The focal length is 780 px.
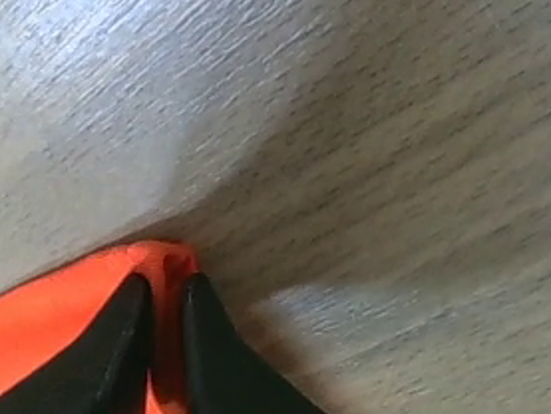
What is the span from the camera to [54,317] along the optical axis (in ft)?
0.522

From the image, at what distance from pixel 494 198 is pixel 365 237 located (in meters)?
0.022

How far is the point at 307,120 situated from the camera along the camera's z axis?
12.5 cm

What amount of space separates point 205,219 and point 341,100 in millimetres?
35

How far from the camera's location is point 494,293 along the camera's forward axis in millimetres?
135

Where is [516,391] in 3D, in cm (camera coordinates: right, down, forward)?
(4.3, 3.3, 14.7)

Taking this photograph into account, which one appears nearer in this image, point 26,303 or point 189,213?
point 189,213

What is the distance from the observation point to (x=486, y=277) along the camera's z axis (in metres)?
0.134

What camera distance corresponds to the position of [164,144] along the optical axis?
0.133 metres

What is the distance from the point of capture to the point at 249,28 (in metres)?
0.118

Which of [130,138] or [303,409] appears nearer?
[303,409]

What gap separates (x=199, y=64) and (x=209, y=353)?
47mm

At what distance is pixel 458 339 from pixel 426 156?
0.124 feet

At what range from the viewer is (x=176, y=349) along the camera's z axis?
0.469ft

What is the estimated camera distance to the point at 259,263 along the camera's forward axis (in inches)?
5.64

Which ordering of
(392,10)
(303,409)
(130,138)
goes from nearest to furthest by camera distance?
(303,409) → (392,10) → (130,138)

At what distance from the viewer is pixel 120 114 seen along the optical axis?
132 millimetres

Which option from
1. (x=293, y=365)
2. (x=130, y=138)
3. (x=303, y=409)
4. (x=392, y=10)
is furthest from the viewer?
(x=293, y=365)

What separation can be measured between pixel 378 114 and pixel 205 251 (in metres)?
0.043

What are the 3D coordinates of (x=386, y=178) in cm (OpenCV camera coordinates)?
(1.7, -0.5, 12.7)

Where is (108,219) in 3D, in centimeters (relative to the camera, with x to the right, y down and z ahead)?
(-3.2, 0.2, 14.6)

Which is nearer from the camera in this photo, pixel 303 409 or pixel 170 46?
pixel 303 409
